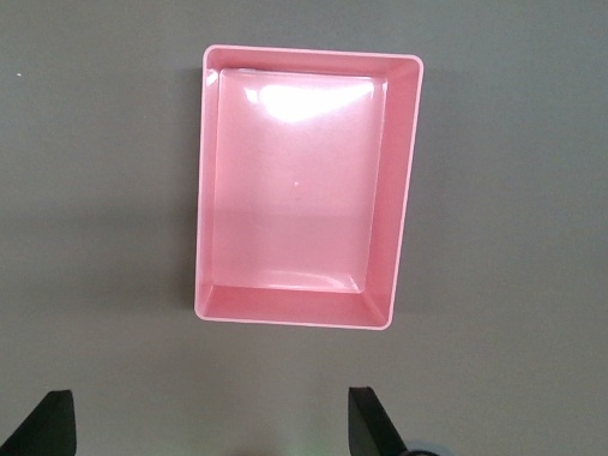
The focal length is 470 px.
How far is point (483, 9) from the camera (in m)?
0.581
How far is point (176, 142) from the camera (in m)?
0.624
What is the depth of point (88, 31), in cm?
59.8
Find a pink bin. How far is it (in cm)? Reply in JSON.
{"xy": [309, 130], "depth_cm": 61.7}
